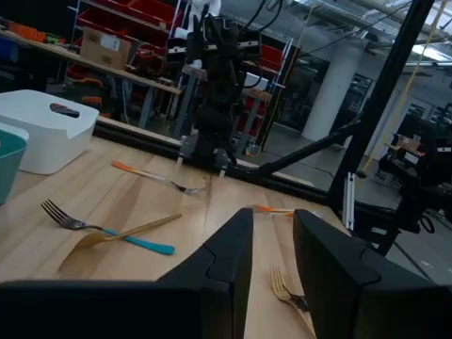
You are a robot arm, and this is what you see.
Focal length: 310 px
**Along the direction of approach, how far does the gold fork near (x=283, y=296) lie ahead of the tips in m?**
approximately 0.224m

**The gold fork near (x=283, y=296) sideways from the fingers: how far in m?**
right by 0.034m

**In the tool frame, what's the up/down move from the current aim to the gold fork near (x=283, y=296) in m?**
down by 0.233m

